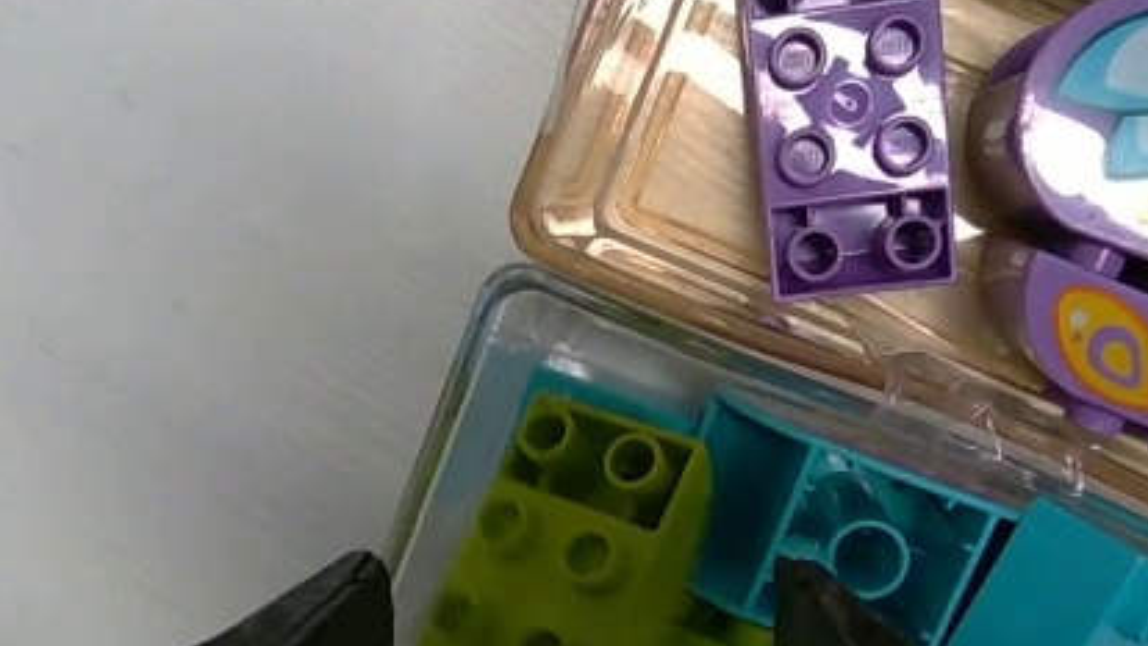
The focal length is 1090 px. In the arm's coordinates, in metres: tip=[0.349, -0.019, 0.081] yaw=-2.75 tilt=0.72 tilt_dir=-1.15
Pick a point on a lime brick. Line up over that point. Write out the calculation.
Lime brick: at (575, 564)
Where the gripper would land: (587, 547)
Error right in the picture ≈ -0.002 m
Error up in the picture ≈ -0.002 m
Picture right, in the arm's axes = (cos(yaw), sin(yaw)) = (cos(-2.75), sin(-2.75)) = (-0.924, -0.382)
Picture up, in the arm's axes = (-sin(yaw), cos(yaw)) = (0.382, -0.924)
Move = error right × picture right + error up × picture up = -0.002 × (-0.924, -0.382) + (-0.002) × (0.382, -0.924) = (0.001, 0.003) m
Target = tip + move = (0.349, -0.019) + (0.001, 0.003) = (0.350, -0.016) m
Distance to move = √(0.001² + 0.003²) = 0.003 m
Lined up already (within 0.02 m)? 0.003 < 0.02, so yes
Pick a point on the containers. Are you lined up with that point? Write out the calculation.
Containers: at (644, 90)
Where the gripper would land: (587, 547)
Error right in the picture ≈ 0.008 m
Error up in the picture ≈ 0.076 m
Picture right, in the arm's axes = (cos(yaw), sin(yaw)) = (cos(-2.75), sin(-2.75)) = (-0.924, -0.382)
Picture up, in the arm's axes = (-sin(yaw), cos(yaw)) = (0.382, -0.924)
Move = error right × picture right + error up × picture up = 0.008 × (-0.924, -0.382) + 0.076 × (0.382, -0.924) = (0.022, -0.073) m
Target = tip + move = (0.349, -0.019) + (0.022, -0.073) = (0.371, -0.092) m
Distance to move = √(0.022² + (-0.073)²) = 0.076 m
Lined up (within 0.02 m)? 0.076 ≥ 0.02, so no
